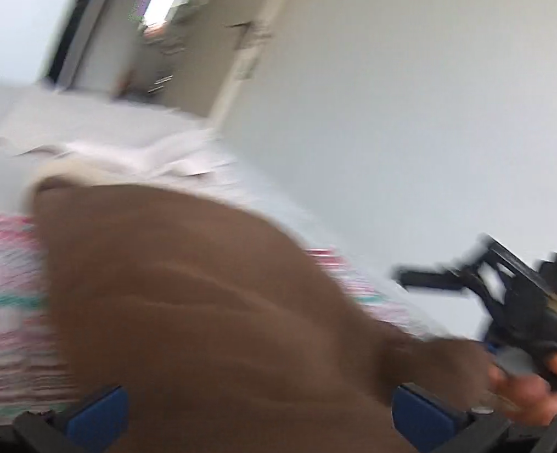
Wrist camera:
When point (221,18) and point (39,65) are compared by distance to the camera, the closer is point (39,65).
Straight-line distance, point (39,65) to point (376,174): 1.6 metres.
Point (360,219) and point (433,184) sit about 0.3 metres from each other.
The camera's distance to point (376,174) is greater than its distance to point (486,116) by 0.3 metres.
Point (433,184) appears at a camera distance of 1.4 metres.
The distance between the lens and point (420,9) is 1.4 metres.
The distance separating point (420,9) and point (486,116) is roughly 0.6 metres.
